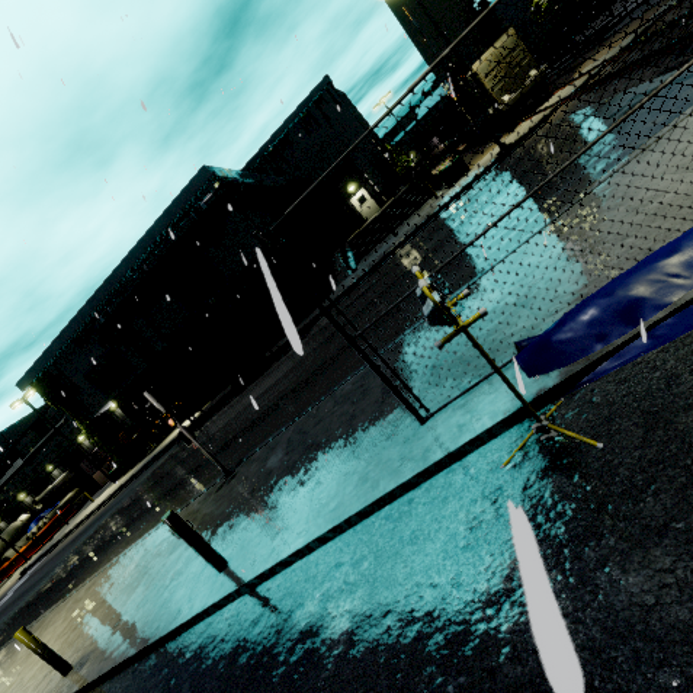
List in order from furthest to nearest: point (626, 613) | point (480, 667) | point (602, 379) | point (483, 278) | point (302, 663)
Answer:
point (483, 278) → point (602, 379) → point (302, 663) → point (480, 667) → point (626, 613)

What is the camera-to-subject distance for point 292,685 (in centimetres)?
387

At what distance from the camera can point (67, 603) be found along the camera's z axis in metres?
12.3

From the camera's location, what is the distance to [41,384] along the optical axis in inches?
1301

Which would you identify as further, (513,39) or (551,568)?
(513,39)

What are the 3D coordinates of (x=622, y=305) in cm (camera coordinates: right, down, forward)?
(259, -36, 473)

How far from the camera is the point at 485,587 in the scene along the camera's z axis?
3.41 metres

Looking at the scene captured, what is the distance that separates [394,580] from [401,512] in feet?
2.96

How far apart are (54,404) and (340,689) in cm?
3760

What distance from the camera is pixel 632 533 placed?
304 cm

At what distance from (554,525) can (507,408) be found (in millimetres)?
1582

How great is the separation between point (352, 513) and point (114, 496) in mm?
30973

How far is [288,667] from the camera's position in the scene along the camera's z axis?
409 centimetres

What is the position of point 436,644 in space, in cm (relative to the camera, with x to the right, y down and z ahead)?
(64, 216, 327)

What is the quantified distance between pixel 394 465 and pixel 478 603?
7.61 feet

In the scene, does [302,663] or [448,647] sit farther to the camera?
[302,663]

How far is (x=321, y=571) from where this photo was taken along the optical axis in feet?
16.5

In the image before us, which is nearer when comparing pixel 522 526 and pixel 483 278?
pixel 522 526

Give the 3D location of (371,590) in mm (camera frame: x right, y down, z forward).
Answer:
(222, 2296, 4222)

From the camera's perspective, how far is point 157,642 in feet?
20.4

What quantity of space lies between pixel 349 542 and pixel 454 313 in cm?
295

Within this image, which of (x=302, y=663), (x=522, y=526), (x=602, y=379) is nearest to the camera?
(x=522, y=526)

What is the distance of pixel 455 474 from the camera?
4.85 metres
